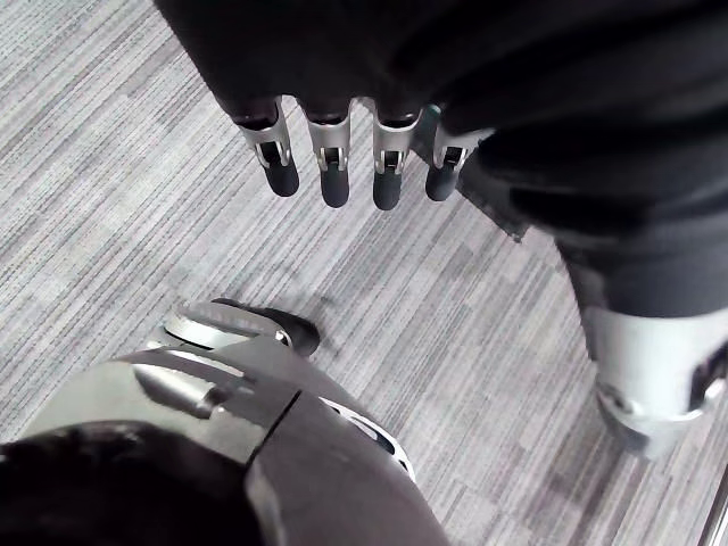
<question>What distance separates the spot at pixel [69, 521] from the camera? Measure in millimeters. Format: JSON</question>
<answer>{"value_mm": 80}</answer>
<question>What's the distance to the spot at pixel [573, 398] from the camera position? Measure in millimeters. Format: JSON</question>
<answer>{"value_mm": 696}</answer>
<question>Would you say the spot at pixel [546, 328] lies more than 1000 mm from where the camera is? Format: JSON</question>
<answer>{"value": false}</answer>
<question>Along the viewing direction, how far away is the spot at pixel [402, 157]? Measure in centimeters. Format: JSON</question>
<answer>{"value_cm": 15.1}</answer>
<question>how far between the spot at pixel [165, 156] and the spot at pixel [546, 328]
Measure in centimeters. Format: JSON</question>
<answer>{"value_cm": 74.2}</answer>
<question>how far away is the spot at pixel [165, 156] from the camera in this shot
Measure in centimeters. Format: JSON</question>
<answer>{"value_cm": 53.8}</answer>
